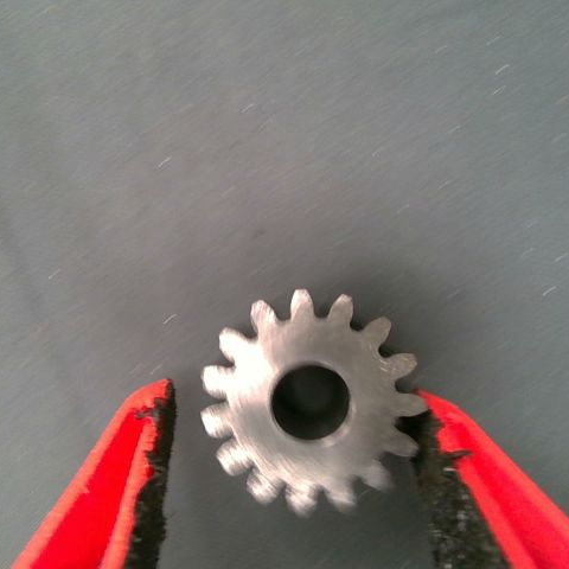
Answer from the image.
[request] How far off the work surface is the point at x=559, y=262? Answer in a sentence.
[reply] Its height is 0.000 meters.
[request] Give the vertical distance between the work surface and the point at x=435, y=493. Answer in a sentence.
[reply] It's 0.031 meters up.
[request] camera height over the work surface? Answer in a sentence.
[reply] It's 0.110 meters up.
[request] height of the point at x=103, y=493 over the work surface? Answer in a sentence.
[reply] It's 0.044 meters up.
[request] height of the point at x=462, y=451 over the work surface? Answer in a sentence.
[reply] Its height is 0.033 meters.
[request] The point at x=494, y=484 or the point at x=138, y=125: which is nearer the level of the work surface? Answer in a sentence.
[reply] The point at x=138, y=125 is lower.
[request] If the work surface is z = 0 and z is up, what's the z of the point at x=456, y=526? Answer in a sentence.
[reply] It's 0.038 meters up.
